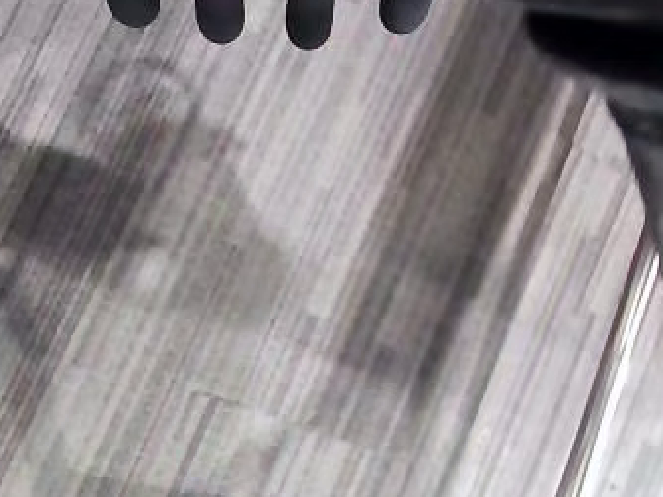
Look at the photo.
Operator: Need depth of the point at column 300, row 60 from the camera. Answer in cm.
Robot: 61.6
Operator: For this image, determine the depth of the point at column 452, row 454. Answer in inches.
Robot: 30.5
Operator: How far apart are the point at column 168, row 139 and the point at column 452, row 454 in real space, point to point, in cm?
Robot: 50.8
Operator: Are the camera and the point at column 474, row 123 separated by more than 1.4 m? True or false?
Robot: False
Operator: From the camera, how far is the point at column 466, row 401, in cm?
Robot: 77.1
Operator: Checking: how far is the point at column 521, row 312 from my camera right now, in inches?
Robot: 30.8
